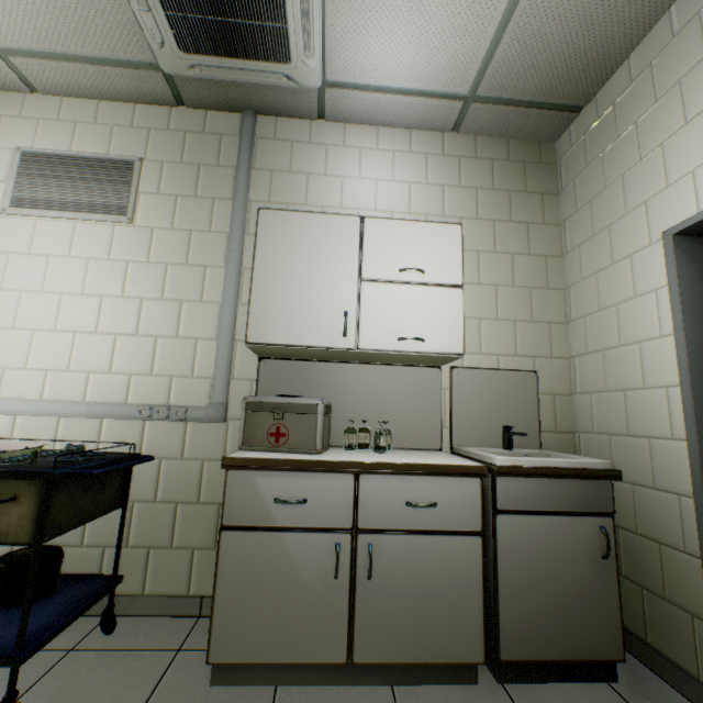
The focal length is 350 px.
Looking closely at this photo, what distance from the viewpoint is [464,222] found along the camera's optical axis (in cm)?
255

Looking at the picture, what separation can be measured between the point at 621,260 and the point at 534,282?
21.2 inches

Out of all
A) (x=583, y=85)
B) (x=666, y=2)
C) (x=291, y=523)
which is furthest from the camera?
(x=583, y=85)

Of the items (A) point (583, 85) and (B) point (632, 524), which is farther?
(A) point (583, 85)

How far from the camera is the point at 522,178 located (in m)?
2.64

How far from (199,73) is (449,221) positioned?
6.17 feet

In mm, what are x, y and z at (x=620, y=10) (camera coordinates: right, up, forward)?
(1400, 1778, 1832)

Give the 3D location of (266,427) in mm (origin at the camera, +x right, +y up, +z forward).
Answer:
(-438, -393, 1809)

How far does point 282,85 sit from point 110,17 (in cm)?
97

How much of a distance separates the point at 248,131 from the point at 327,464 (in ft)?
7.73

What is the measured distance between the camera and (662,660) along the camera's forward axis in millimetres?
1648

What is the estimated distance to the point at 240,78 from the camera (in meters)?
2.24

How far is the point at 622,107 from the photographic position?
209 cm

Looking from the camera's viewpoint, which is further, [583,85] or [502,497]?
[583,85]

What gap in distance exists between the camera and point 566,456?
196cm

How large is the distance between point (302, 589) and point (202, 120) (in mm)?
3019

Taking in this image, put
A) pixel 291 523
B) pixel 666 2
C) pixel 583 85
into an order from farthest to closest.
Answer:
pixel 583 85 > pixel 666 2 > pixel 291 523

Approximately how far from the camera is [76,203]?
7.73 ft

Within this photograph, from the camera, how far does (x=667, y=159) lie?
5.85 ft

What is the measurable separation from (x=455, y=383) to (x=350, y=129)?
2.01 m

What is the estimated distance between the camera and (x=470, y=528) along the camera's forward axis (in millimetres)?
1637

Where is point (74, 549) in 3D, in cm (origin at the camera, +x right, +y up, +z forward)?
(-159, -114, 202)

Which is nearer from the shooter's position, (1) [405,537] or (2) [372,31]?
(1) [405,537]
